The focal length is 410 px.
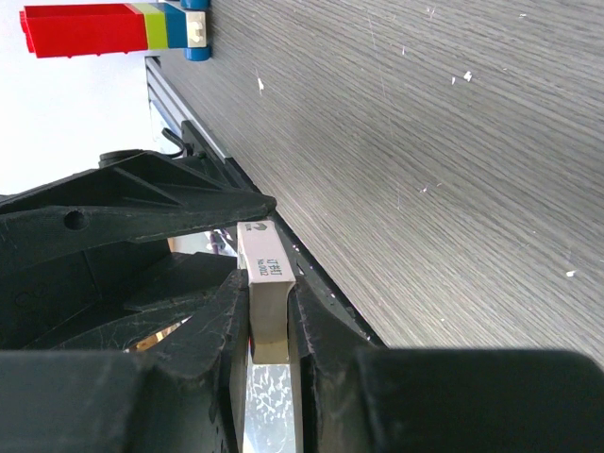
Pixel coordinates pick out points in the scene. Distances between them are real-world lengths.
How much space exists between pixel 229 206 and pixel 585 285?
0.143 m

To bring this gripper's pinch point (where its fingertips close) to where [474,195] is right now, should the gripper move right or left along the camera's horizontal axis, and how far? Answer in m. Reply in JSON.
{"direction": "right", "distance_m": 0.091}

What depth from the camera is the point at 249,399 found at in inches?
23.41

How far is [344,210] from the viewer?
286 mm

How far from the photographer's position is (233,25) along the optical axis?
36.3 centimetres

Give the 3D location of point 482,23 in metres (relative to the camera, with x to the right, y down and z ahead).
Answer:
(0.073, -0.083, 0.170)

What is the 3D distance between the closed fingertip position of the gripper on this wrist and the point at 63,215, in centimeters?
8.3

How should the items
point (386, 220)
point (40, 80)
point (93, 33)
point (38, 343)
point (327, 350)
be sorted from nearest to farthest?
point (327, 350)
point (38, 343)
point (386, 220)
point (93, 33)
point (40, 80)

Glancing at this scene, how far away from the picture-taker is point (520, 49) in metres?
0.160

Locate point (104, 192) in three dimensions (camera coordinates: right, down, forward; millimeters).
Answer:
(-91, -15, 183)

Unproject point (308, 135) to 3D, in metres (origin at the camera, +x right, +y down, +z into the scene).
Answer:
(0.004, -0.067, 0.303)

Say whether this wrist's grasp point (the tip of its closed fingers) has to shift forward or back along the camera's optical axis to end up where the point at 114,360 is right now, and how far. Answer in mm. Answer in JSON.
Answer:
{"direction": "back", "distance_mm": 116}

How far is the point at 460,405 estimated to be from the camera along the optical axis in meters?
0.032

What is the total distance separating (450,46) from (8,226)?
0.195m

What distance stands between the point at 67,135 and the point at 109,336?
0.625 m

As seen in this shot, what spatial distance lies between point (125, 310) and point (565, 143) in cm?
19.1

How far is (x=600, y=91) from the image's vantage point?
14.2 cm

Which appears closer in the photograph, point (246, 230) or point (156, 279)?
point (246, 230)

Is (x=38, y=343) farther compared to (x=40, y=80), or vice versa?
(x=40, y=80)

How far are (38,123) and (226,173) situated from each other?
406 millimetres

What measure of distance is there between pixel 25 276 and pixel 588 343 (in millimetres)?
228

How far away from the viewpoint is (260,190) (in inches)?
15.65

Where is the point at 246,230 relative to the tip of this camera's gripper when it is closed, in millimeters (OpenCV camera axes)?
(-10, -18, 10)

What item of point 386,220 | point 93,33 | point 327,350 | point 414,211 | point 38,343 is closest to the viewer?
point 327,350

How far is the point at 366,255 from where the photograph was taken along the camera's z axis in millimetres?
276

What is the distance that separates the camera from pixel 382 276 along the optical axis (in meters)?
0.267

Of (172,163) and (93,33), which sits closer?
(172,163)
